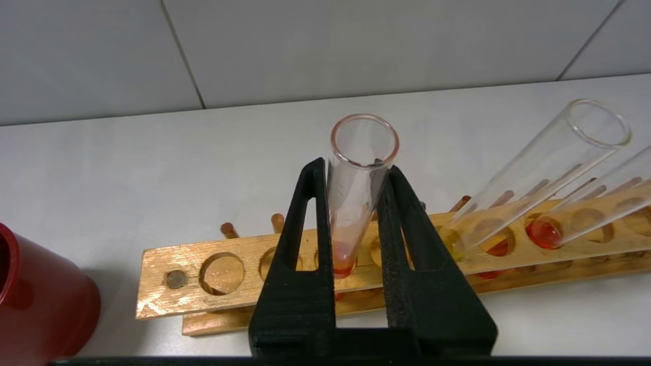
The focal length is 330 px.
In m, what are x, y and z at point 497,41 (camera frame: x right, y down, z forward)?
(0.174, -0.138, 0.324)

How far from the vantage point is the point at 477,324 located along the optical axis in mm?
67

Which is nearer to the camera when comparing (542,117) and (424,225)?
(424,225)

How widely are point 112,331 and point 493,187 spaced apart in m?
0.263

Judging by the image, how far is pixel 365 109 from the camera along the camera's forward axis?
1.150 feet

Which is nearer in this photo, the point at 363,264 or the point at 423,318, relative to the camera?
the point at 423,318

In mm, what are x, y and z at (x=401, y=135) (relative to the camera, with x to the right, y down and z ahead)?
(80, -46, 333)

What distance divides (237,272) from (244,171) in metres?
0.148

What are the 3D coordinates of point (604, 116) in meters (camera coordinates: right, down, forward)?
(0.085, -0.019, 0.098)

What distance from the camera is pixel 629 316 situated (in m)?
0.247

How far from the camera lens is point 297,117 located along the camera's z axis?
1.126 ft

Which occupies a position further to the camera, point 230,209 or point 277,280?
point 230,209

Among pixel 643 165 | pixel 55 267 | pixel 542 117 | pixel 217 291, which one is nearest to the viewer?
pixel 643 165

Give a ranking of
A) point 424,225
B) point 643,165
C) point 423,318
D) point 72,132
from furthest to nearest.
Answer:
point 72,132, point 643,165, point 424,225, point 423,318

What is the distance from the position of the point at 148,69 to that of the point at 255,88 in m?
0.099

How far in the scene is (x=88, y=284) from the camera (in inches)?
9.19

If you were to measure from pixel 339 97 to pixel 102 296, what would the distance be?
0.920ft

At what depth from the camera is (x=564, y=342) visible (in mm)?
237

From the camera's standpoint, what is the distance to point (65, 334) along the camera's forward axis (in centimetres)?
20.4

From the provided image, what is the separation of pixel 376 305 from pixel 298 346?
181 millimetres

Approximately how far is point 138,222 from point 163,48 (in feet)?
0.501

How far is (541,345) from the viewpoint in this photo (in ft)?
0.772

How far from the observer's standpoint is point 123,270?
255mm
